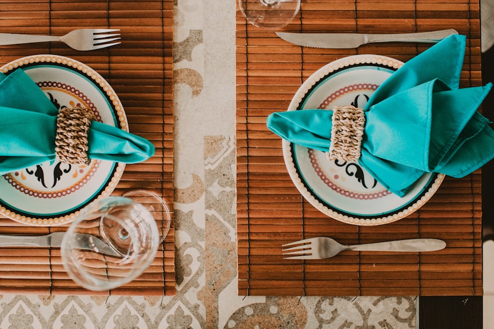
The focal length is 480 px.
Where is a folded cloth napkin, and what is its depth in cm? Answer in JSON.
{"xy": [16, 132], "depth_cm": 57.1}
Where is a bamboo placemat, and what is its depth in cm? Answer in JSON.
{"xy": [275, 185], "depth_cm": 65.1}
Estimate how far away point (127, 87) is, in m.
0.658
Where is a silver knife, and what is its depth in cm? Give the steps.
Pixel: (359, 39)
Edges: (282, 39), (457, 32)
Size in pixels = √((457 - 282)² + (39 - 32)²) = 175 px
Actual size ≈ 23.4 cm
Distance from the camera = focal length × actual size / size in pixels = 480 × 23.4 / 175 = 64.2 cm
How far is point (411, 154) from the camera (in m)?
0.557
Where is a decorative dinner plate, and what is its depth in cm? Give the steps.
Pixel: (349, 177)
Edges: (333, 61), (363, 225)
Size in pixels = √((363 - 333)² + (225 - 61)²) = 167 px
Actual size ≈ 21.6 cm
Distance from the camera = focal length × actual size / size in pixels = 480 × 21.6 / 167 = 62.1 cm
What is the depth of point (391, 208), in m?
0.622
